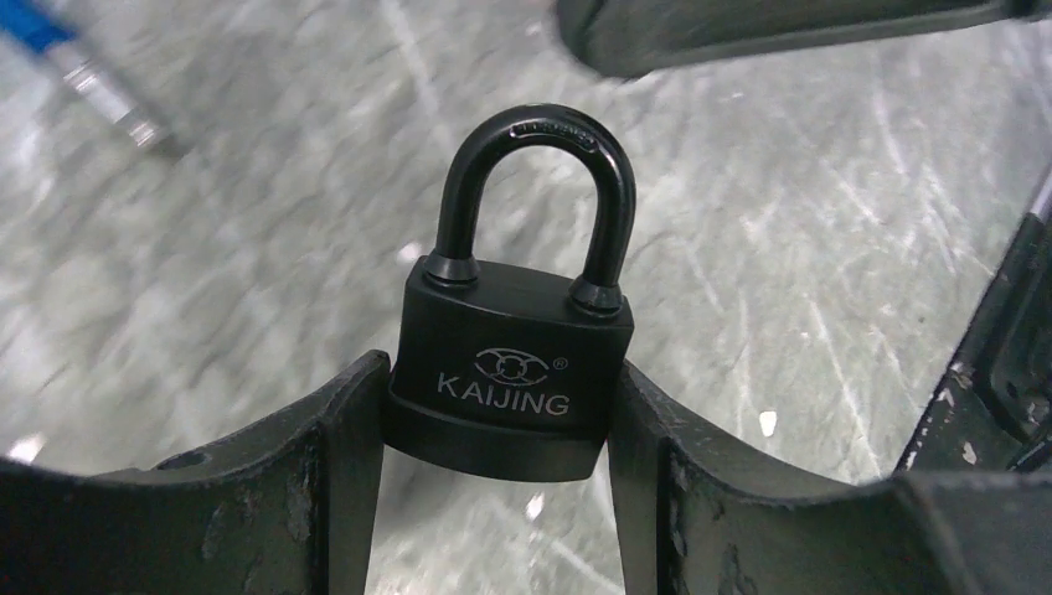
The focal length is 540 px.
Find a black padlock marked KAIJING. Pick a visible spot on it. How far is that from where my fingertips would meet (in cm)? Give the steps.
Where the fingertips would meet: at (502, 363), depth: about 14.9 cm
Black padlock marked KAIJING: at (516, 334), depth: about 11.7 cm
Forward = object depth - fingertip depth = 11.7 - 14.9 = -3.2 cm
Right of the fingertips: about 0.4 cm
Down from the fingertips: about -1.0 cm
Straight-line distance = sqrt(forward^2 + right^2 + down^2) = sqrt((-3.2)^2 + 0.4^2 + (-1.0)^2) = 3.4 cm
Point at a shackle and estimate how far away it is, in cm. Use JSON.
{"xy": [542, 124], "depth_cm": 10.7}
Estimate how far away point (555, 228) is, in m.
0.195
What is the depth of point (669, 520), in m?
0.079
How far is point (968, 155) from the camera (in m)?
0.291
